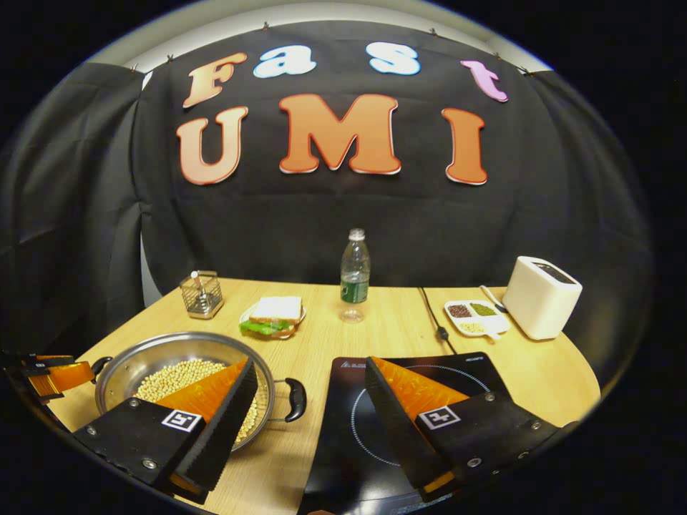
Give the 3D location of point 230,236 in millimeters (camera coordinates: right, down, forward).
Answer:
(-361, -80, 672)

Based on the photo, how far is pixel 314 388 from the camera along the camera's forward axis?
0.280m

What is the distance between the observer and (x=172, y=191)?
1.937ft

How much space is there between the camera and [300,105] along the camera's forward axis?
0.531 metres

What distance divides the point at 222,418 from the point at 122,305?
1070 mm

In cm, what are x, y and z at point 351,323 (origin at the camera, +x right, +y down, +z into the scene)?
(2.0, 15.4, 45.5)

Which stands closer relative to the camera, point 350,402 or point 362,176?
point 350,402

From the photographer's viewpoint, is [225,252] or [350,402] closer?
[350,402]

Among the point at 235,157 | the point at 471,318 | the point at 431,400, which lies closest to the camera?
the point at 431,400

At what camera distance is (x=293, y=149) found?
1.899 ft

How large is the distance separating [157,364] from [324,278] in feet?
1.743

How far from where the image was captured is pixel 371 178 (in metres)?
0.599

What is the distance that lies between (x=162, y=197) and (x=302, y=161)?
0.508m

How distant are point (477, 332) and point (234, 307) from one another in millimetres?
568

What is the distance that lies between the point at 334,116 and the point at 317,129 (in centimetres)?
7.1

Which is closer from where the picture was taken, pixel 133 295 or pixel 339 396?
pixel 339 396

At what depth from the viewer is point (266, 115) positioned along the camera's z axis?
0.543 meters

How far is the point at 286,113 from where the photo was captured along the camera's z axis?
54.2 centimetres

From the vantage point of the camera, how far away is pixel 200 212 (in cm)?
64.3

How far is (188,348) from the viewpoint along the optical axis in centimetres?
28.1

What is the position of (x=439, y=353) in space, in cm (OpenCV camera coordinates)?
(18.2, 19.4, 35.8)

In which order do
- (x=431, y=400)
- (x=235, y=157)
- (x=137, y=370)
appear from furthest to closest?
(x=235, y=157)
(x=137, y=370)
(x=431, y=400)

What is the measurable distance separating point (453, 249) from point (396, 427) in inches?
26.20
